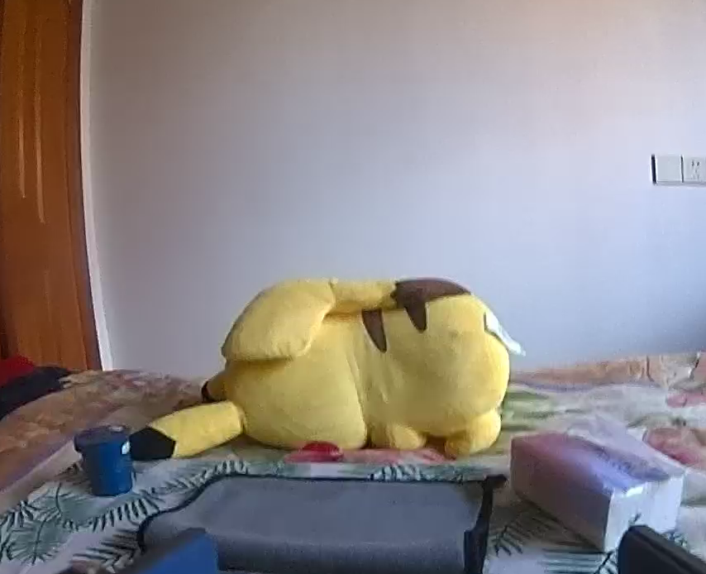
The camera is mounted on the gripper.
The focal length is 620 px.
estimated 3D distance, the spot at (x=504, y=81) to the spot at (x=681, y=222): 651 mm
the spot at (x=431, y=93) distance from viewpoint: 1737 mm
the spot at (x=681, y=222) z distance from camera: 1572 mm
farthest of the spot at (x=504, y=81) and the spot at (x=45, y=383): The spot at (x=504, y=81)
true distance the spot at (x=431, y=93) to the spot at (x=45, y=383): 1292 mm
